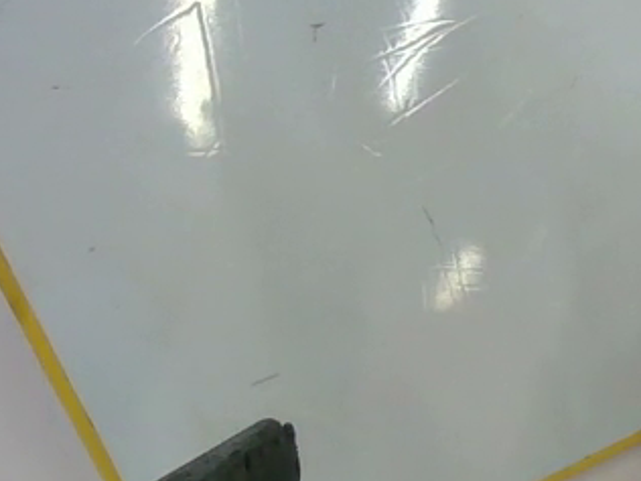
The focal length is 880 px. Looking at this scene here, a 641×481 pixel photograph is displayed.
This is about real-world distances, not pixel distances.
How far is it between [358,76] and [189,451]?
0.163 m

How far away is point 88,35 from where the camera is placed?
33.6 cm

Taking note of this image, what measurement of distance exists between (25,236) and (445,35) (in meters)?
0.171

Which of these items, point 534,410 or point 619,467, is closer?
point 534,410

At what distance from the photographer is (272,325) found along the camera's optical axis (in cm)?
36.5

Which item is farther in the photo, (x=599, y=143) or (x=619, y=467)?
(x=619, y=467)

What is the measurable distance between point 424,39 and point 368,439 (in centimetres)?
16.8

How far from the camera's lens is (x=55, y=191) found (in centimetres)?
34.2

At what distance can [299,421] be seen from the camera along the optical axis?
37.3cm

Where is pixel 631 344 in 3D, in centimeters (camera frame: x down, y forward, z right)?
(4.8, 39.7, 14.7)

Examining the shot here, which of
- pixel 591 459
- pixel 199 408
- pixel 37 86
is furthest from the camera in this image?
pixel 591 459

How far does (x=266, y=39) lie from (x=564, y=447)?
223mm

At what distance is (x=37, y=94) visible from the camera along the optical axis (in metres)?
0.336

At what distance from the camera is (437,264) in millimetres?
373

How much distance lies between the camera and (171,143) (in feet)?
1.136

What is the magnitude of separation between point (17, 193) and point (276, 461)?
0.748ft

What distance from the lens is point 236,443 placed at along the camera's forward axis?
133 mm

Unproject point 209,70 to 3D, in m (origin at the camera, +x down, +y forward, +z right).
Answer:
(-0.061, 0.344, -0.037)

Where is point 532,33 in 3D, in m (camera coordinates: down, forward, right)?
(-0.086, 0.362, 0.087)

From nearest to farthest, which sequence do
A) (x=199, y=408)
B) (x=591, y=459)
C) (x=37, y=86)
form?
(x=37, y=86), (x=199, y=408), (x=591, y=459)

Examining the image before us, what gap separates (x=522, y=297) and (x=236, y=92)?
5.72 inches

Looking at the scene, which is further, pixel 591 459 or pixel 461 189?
pixel 591 459

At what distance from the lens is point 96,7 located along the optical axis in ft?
1.098
